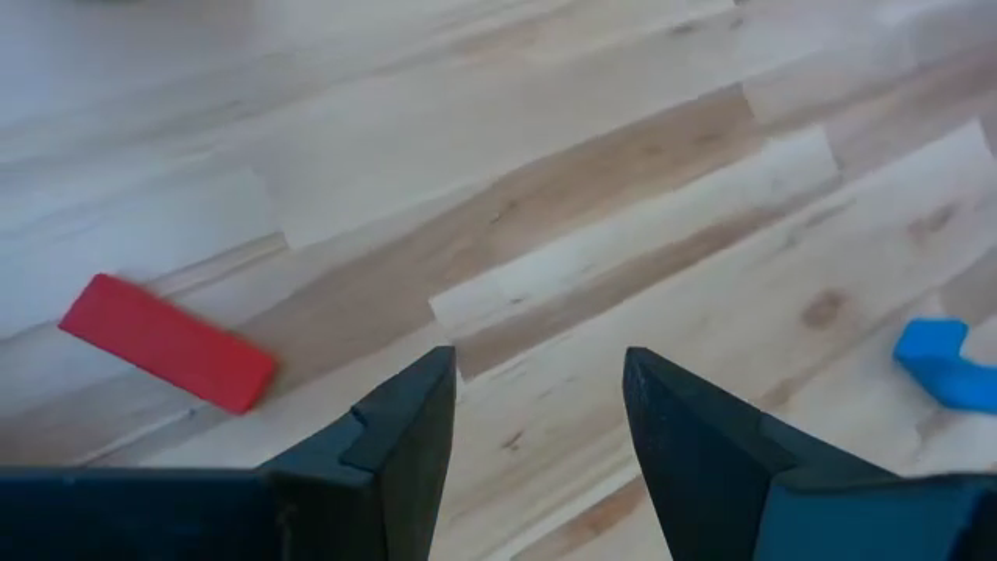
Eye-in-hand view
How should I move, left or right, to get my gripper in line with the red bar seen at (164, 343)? left
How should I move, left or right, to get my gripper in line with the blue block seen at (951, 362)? right
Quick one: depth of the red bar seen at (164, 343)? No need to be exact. 20 centimetres
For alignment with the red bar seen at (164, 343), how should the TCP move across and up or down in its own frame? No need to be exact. 14 centimetres to the left, then 3 centimetres down
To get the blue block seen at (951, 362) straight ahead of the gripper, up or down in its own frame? down
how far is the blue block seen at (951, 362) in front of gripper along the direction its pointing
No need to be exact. 18 centimetres
